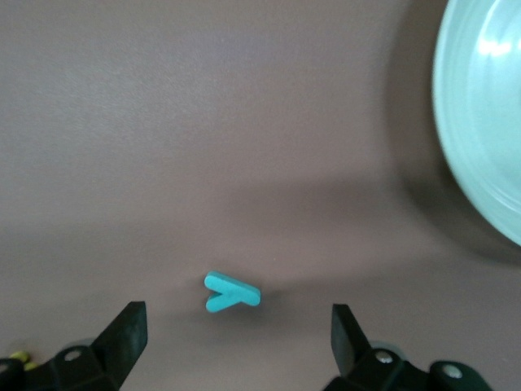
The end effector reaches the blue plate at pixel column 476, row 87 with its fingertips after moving 12.3 centimetres right, 11.6 centimetres up and 1.2 centimetres forward.
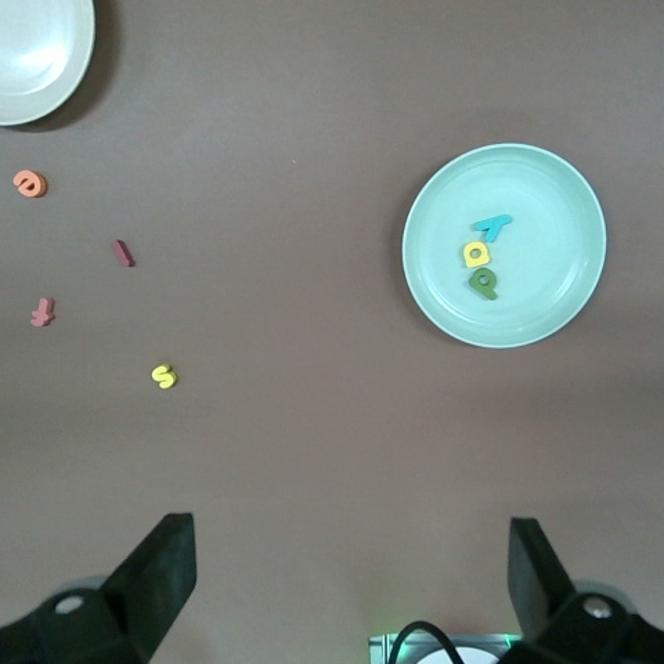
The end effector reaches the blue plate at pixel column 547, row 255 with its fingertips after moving 17.2 centimetres right, 9.5 centimetres up and 39.1 centimetres forward.
